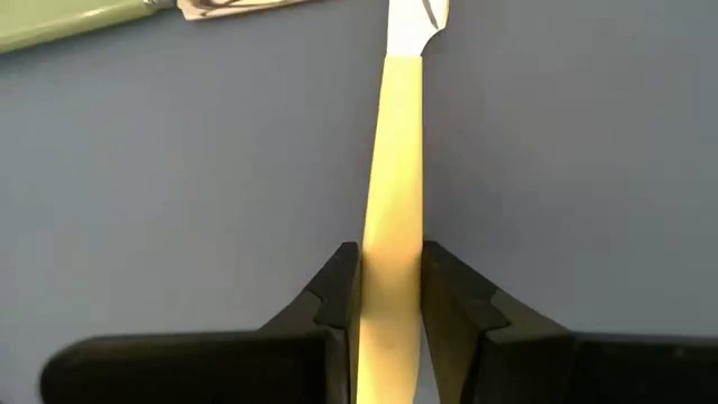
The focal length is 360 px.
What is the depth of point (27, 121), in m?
0.148
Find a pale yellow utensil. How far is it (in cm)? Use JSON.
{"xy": [389, 323], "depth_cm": 10.2}
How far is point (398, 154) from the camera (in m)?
0.106
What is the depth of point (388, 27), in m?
0.110
